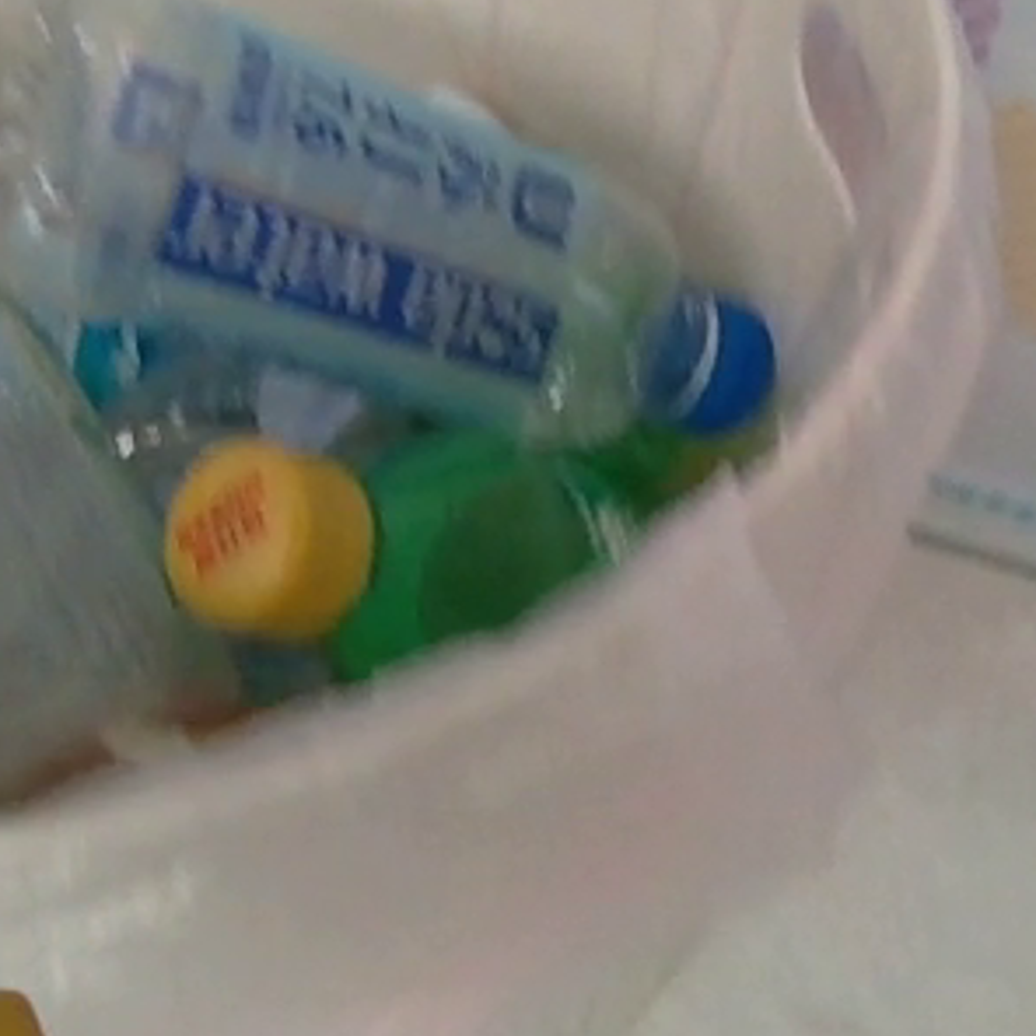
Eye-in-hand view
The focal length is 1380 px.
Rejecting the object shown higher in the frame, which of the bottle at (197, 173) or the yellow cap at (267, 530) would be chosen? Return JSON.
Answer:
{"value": "the yellow cap"}
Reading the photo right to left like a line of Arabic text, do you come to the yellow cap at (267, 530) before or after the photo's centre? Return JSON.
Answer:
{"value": "after"}
